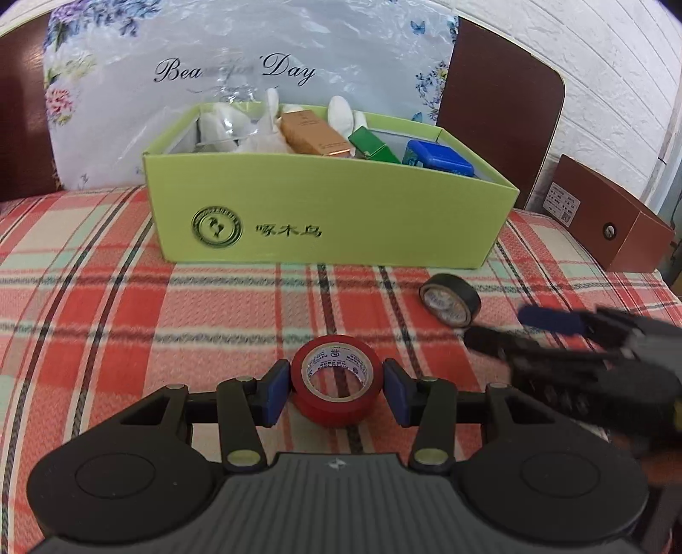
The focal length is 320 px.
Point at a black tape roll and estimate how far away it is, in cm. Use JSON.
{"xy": [450, 299], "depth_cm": 21.2}
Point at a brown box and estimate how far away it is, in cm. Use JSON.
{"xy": [605, 226], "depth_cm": 33.2}
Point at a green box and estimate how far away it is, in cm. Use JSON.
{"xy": [328, 213], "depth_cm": 21.0}
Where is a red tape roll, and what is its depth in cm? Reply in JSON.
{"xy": [337, 386], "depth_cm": 16.5}
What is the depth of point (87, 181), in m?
0.292
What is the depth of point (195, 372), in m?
0.159
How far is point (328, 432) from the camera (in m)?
0.149
